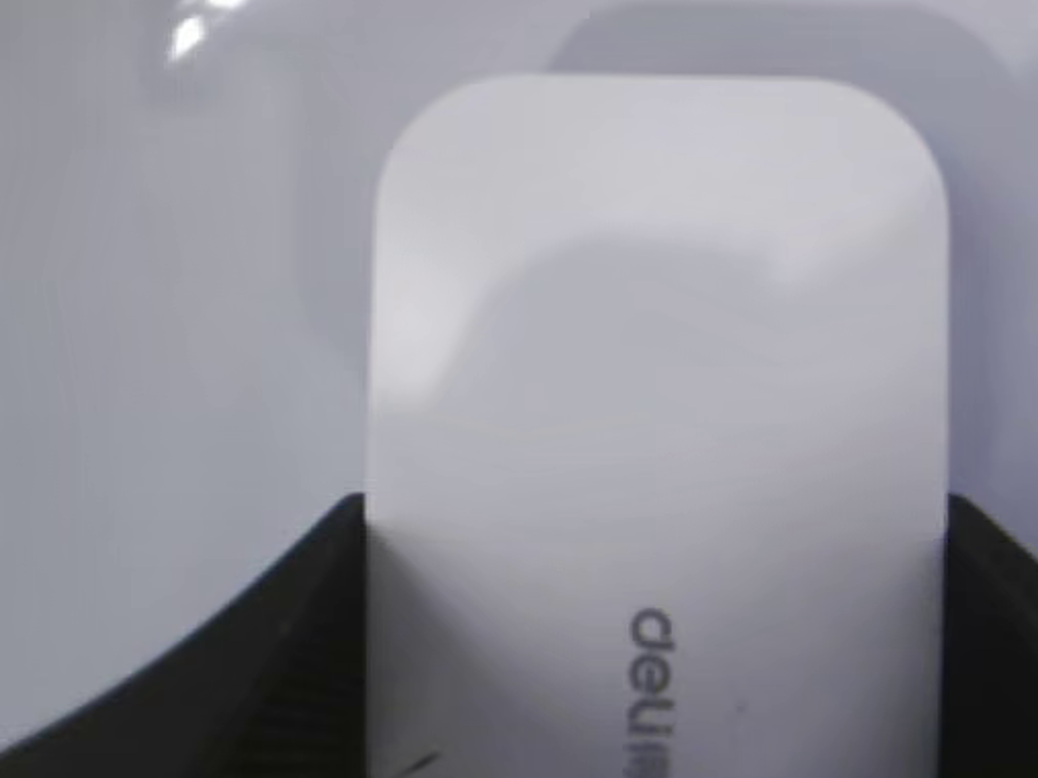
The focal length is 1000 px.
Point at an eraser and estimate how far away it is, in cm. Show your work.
Pixel: (658, 400)
Endpoints: (367, 470), (947, 480)
Size in the image = sqrt((947 - 367)^2 + (480 - 470)^2) = 580 px
Actual size ≈ 6.0 cm
Distance = focal length * actual size / size in the image = 1000 * 6.0 / 580 = 10.3 cm
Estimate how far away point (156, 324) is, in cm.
14.0
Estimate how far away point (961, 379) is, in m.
0.132
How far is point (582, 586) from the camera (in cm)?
10.4
